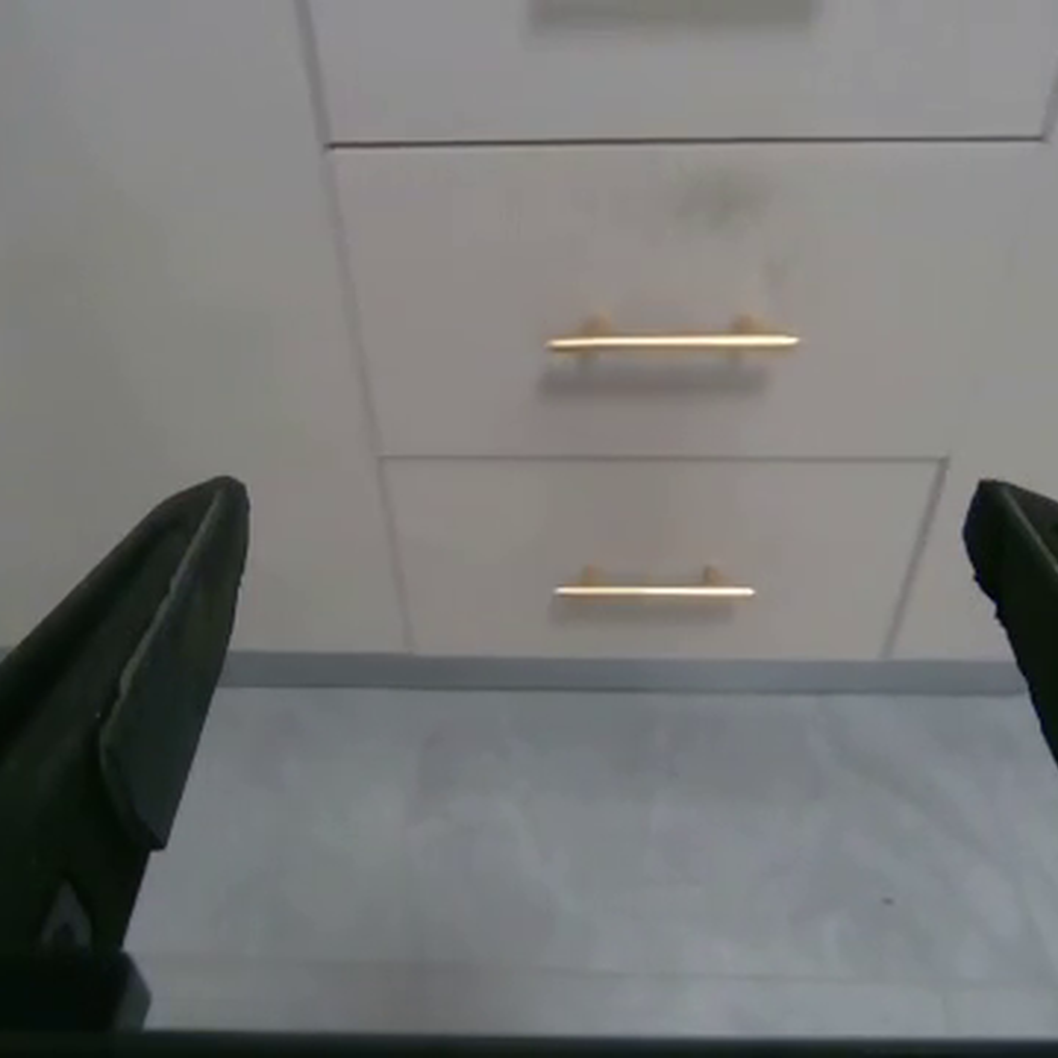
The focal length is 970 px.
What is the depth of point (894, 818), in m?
0.87
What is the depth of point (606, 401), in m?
0.69
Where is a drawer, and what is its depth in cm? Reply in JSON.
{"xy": [797, 527], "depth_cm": 77.4}
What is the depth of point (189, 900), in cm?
81.9
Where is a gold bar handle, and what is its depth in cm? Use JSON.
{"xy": [745, 339], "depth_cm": 64.0}
